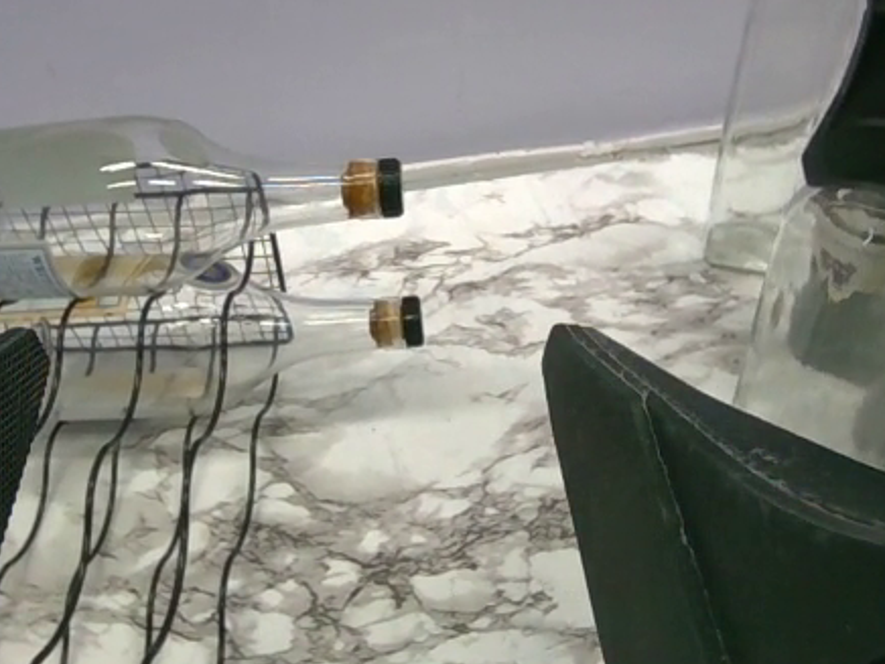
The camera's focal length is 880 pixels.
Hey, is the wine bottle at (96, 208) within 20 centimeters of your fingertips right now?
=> No.
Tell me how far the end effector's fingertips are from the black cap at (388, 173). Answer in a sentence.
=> It measures 27.1 centimeters.
